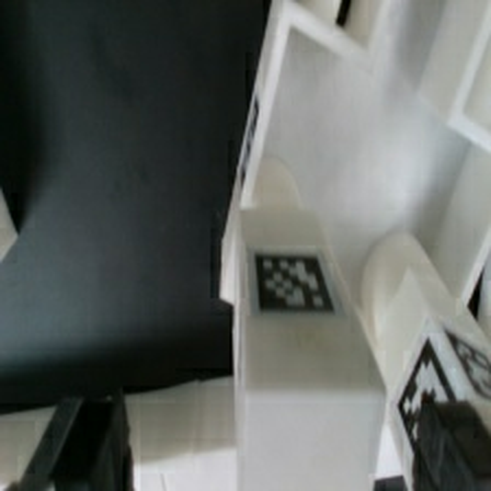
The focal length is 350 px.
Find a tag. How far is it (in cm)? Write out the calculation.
Position in the image: (290, 281)
Edges: (257, 283), (325, 283)
Size in the image = 325 - 257 = 68 px
Real size ≈ 1.9 cm
Depth = focal length · real size / size in the image = 350 · 1.9 / 68 = 9.8 cm
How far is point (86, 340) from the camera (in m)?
0.181
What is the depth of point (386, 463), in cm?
16.8
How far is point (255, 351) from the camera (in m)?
0.078
